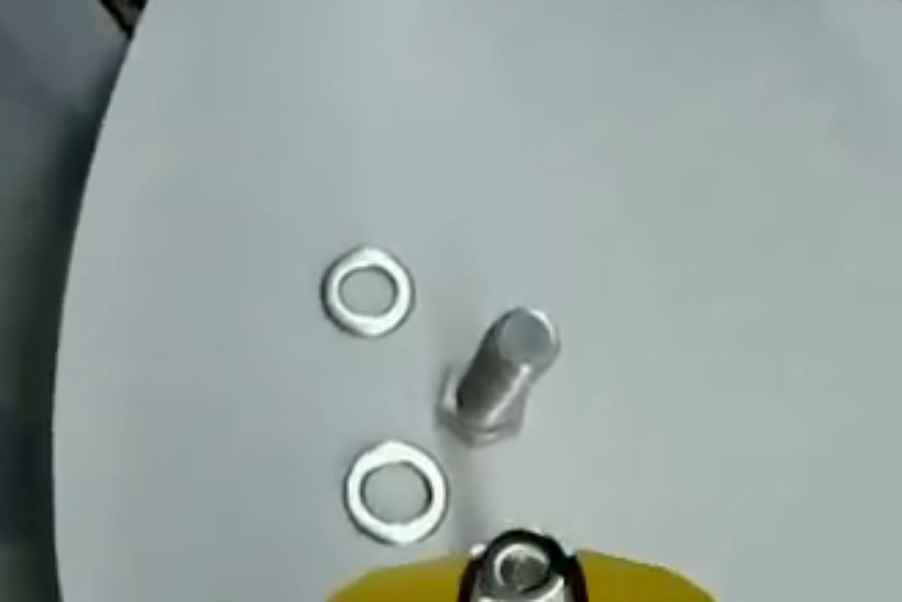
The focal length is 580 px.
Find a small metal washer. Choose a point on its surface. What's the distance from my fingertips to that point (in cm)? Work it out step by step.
Where the fingertips would meet: pixel (543, 538), depth ≈ 12.8 cm
Small metal washer: pixel (391, 452), depth ≈ 19.6 cm
Ahead = object depth − fingertip depth = 19.6 − 12.8 = 6.8 cm
Right of the fingertips ≈ -4.7 cm
Down from the fingertips ≈ -0.3 cm
Distance = √(ahead² + right² + down²) = √(6.8² + (-4.7)² + (-0.3)²) = 8.3 cm
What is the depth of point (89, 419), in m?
0.176
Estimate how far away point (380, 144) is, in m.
0.257
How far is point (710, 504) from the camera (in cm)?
21.4
